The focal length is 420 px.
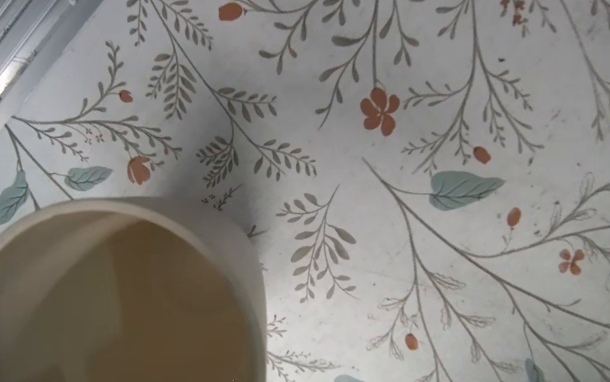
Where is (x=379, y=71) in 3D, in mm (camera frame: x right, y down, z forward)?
(32, -49, 198)

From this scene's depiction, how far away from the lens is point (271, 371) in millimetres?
204

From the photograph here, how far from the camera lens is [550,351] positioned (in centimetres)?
20.6

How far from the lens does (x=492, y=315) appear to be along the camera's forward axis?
20.5cm

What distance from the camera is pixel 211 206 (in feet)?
0.65

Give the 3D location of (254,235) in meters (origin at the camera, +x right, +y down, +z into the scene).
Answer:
(-0.025, 0.021, 0.200)

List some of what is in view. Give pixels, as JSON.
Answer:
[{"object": "beige cup", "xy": [111, 354]}]

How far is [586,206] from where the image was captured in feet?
0.67

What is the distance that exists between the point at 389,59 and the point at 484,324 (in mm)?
124

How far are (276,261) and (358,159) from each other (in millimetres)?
59

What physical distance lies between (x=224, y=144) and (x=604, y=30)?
0.17 metres

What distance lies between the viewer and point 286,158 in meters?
0.20

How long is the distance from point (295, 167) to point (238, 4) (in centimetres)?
7.3

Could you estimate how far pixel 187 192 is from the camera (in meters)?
0.20

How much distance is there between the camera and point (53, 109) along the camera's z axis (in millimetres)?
194
